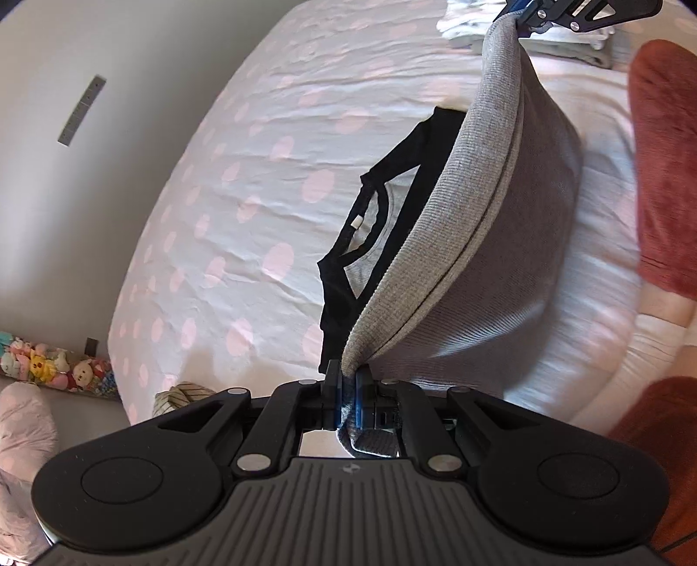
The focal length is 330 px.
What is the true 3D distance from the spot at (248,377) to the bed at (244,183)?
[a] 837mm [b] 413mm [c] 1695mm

b

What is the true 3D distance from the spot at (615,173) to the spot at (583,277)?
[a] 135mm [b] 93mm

a

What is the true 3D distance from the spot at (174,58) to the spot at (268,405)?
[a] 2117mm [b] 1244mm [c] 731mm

a

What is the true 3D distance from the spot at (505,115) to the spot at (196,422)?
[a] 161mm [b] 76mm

a

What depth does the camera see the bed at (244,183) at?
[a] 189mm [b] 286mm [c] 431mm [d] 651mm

d

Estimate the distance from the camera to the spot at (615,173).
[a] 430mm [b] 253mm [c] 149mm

b

